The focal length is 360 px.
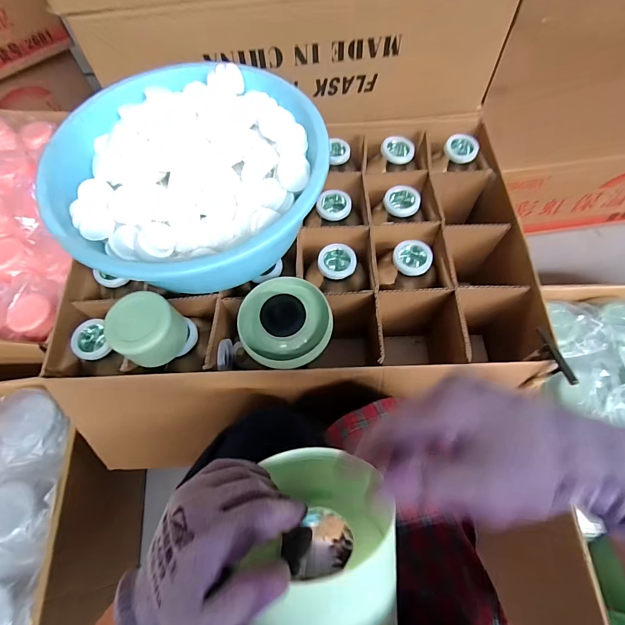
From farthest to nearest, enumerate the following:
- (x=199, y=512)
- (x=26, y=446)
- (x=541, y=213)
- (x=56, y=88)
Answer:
(x=56, y=88) > (x=541, y=213) > (x=26, y=446) > (x=199, y=512)

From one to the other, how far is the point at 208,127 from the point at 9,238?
1.719 ft

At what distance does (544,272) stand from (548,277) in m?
0.028

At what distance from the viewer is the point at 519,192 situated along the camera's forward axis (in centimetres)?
87.1

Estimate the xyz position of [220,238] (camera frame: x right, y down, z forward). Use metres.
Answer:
(-0.124, -0.099, 0.487)

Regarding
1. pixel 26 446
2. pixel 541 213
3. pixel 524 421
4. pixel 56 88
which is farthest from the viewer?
pixel 56 88

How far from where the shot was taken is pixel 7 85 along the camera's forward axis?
1.005 meters

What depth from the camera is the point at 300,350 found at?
47.2 cm

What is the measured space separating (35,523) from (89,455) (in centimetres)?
9.9

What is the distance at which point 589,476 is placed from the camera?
173mm

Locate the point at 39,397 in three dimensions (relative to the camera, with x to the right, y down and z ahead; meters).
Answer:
(-0.412, 0.129, 0.548)

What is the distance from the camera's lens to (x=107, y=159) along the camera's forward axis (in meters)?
0.487

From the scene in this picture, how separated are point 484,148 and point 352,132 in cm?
23.7

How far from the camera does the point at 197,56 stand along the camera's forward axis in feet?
1.863

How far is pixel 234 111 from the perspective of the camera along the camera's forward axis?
52.6cm

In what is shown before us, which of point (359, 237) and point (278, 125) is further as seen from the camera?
point (359, 237)

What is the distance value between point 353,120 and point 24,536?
83.1 centimetres

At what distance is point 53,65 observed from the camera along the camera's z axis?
1.107 metres

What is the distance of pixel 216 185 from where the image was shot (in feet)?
1.698

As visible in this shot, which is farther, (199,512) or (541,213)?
(541,213)

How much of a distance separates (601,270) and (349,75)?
101.9 centimetres

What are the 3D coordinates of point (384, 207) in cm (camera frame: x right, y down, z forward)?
(11.9, -17.5, 60.2)
